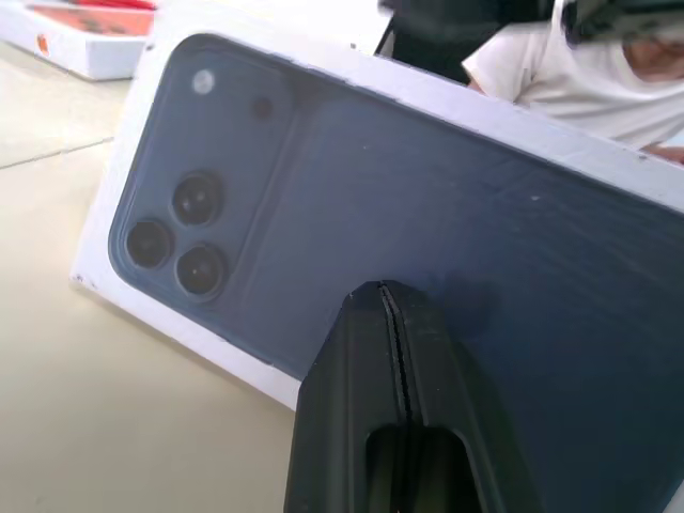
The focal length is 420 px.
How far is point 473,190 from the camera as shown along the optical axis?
3.82 inches

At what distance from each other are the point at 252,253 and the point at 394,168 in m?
0.044

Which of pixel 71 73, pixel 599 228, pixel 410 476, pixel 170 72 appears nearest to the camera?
pixel 410 476

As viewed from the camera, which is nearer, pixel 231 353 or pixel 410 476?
pixel 410 476

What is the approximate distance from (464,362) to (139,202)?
10.3 cm

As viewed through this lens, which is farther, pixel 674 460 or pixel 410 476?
pixel 674 460

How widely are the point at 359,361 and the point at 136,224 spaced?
9.2 cm

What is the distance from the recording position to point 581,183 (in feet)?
0.300

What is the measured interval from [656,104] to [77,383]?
107.2 cm

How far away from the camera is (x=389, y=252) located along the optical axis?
10.2 centimetres

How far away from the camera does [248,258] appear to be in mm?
115

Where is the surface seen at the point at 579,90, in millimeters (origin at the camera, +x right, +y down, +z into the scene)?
(489, -347, 854)

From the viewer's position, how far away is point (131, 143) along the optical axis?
123 millimetres

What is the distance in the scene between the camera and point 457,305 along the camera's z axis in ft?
0.322

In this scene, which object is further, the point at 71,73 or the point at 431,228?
the point at 71,73

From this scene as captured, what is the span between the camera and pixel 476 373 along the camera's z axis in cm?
6.6

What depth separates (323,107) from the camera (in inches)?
4.16

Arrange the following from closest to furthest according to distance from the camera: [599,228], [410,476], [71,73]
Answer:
[410,476] → [599,228] → [71,73]

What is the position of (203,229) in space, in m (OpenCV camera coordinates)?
(-0.039, -0.008, 0.119)

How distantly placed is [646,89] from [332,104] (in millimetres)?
1003

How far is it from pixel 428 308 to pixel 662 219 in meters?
0.056

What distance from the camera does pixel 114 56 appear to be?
1.060ft

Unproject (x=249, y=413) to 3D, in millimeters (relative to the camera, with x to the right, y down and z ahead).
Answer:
(-26, 44, 119)
